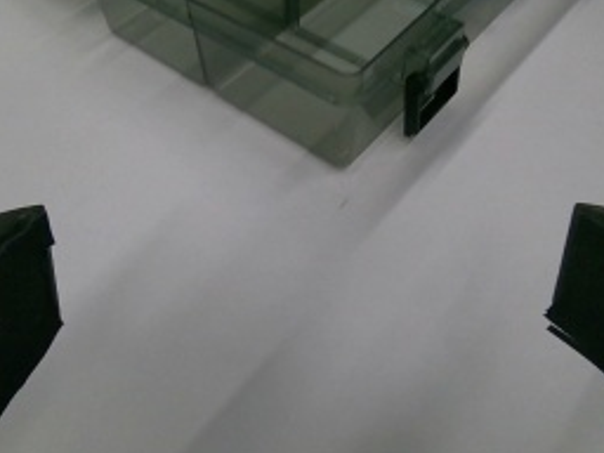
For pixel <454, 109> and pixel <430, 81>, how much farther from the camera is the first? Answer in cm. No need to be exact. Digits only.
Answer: 3
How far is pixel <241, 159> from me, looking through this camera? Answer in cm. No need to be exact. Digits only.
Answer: 18
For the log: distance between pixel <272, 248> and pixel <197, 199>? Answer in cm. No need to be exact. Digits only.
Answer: 3
